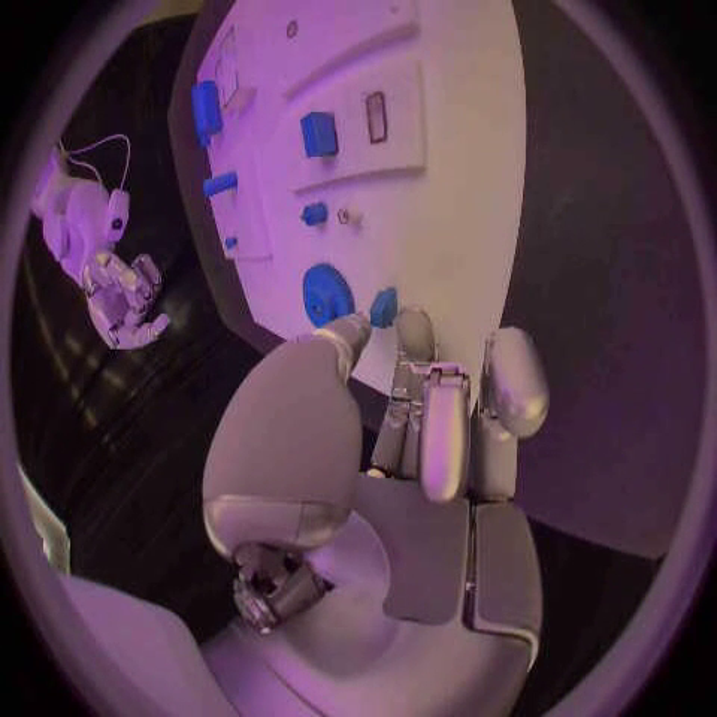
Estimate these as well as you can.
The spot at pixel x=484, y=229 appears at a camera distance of nine centimetres.
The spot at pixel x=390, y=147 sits nine centimetres from the camera.
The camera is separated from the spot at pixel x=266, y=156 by fourteen centimetres.
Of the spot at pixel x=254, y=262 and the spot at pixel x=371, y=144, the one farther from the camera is the spot at pixel x=254, y=262.
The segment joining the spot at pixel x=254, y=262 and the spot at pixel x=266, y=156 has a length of fourteen centimetres.
